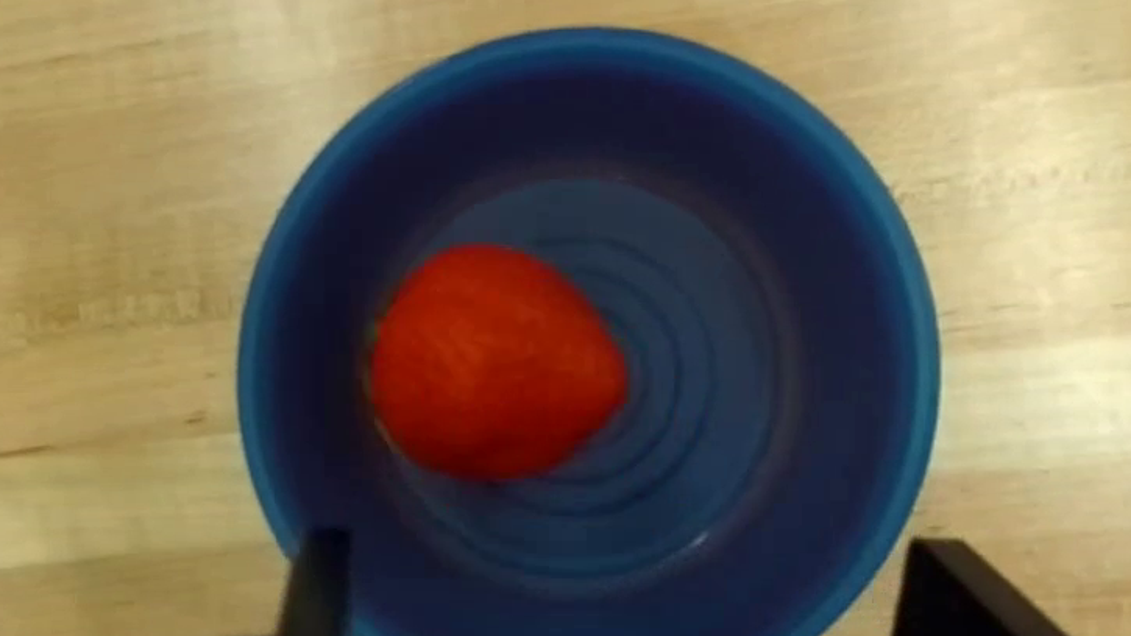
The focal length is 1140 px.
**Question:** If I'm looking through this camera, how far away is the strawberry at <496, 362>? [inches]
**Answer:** approximately 8.4 inches

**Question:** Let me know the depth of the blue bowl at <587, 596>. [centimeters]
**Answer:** approximately 24.3 centimeters

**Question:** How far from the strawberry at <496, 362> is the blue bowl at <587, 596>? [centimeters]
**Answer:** approximately 6.0 centimeters

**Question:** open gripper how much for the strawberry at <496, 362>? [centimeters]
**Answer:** approximately 4.8 centimeters

